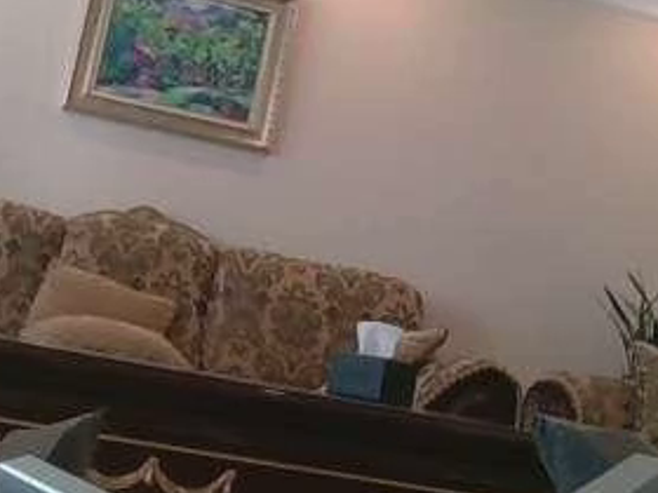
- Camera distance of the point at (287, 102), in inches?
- Looks like 139.3 inches.
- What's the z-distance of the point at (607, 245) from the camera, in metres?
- 3.801 metres, roughly.
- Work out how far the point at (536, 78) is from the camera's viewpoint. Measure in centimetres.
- 381.2 centimetres or so.
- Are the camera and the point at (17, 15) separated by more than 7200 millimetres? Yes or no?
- No
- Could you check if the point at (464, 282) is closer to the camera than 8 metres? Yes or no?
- Yes
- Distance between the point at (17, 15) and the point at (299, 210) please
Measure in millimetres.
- About 1278 millimetres apart.
